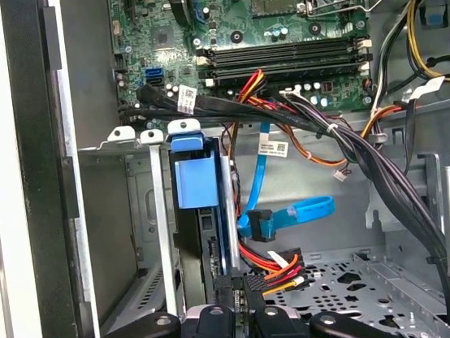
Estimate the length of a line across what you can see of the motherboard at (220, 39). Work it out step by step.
Real size: about 24.0 cm
Opposite edges: (112, 39), (369, 39)
Size in pixels = 369 - 112 = 257 px
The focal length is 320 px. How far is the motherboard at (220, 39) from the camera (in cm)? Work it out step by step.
Distance from the camera = focal length * real size / size in pixels = 320 * 24.0 / 257 = 29.9 cm
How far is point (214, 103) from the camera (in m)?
0.238
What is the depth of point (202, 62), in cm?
29.1
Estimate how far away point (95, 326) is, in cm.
16.8
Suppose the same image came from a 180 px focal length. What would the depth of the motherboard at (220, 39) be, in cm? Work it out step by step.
Distance from the camera = focal length * real size / size in pixels = 180 * 24.0 / 257 = 16.8 cm
